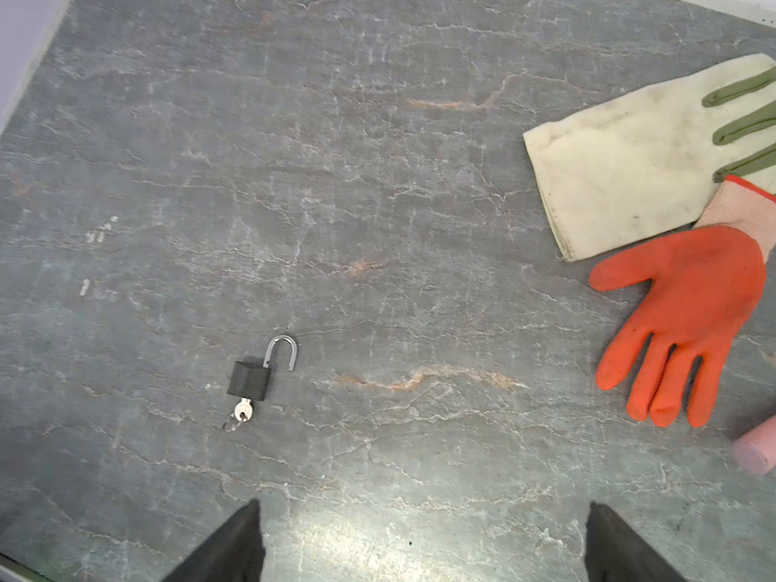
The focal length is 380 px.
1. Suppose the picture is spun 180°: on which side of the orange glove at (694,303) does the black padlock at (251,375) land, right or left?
right
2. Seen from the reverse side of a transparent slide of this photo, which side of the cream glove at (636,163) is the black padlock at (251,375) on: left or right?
right
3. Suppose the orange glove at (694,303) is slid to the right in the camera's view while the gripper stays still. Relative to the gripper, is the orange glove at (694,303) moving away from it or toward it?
away from it
